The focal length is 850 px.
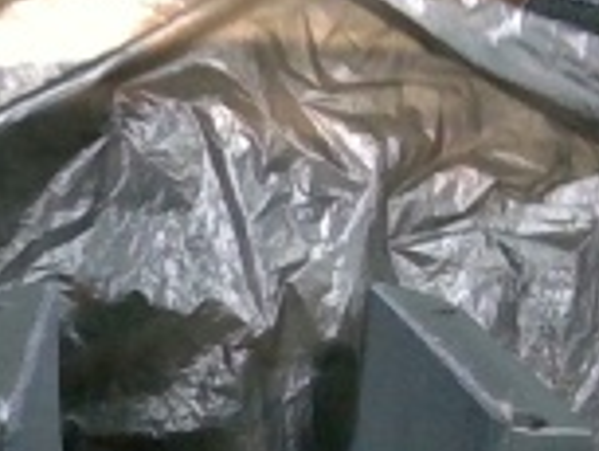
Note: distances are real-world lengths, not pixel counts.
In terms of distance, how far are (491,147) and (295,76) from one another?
39mm

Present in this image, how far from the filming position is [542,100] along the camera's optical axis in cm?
16.8

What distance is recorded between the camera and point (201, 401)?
11.7 centimetres

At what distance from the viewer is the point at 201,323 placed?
0.12m

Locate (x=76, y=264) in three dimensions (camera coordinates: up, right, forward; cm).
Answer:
(-0.5, -2.9, 10.8)

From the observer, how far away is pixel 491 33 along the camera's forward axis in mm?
165

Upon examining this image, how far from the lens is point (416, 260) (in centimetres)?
14.0

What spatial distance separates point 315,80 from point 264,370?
0.197 ft

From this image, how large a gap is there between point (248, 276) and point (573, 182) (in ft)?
0.24

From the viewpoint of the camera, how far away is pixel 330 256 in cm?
12.6

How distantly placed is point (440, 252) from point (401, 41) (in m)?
0.04

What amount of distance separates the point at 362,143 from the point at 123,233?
5.5cm

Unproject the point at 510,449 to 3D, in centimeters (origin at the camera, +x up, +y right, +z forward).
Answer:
(-1.9, 1.8, 7.5)

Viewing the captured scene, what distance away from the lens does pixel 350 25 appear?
160 millimetres

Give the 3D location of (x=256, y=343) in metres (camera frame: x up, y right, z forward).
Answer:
(-0.016, -0.006, 0.117)

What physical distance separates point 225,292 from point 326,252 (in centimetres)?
1.6

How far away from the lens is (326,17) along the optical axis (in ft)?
0.52

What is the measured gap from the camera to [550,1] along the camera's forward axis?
0.706 ft
